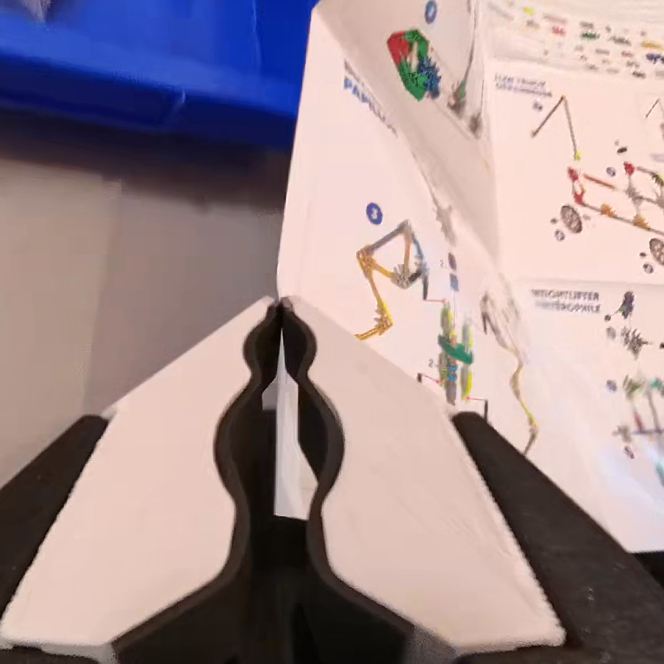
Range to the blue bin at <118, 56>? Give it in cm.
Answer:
19.8 cm
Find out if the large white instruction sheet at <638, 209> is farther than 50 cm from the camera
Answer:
no
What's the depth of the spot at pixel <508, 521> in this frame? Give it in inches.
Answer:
3.1 in
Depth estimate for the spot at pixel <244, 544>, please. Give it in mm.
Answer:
72 mm
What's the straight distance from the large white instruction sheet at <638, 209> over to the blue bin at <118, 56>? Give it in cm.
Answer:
32.2 cm
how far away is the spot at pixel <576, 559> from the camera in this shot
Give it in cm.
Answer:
7.3 cm
